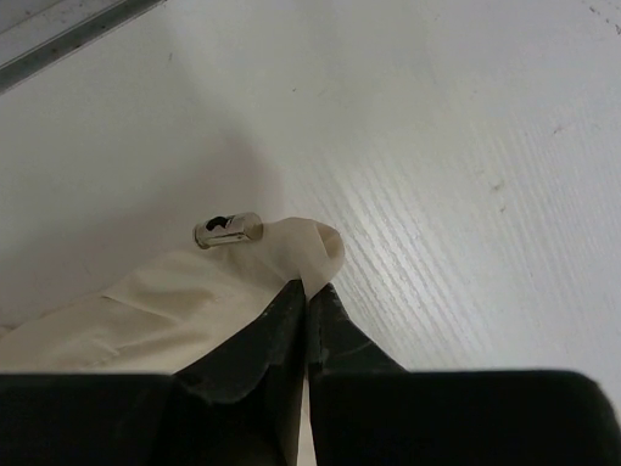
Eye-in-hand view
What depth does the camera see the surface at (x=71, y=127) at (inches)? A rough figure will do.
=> Approx. 7 in
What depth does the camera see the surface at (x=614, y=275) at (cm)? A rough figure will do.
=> Approx. 22 cm
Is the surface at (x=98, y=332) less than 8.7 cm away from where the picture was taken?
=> No
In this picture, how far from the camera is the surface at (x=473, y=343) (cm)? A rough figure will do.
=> Approx. 22 cm
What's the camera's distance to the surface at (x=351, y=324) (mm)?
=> Approx. 105 mm
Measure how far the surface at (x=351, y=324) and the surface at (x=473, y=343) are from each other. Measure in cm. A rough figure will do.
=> Approx. 14 cm
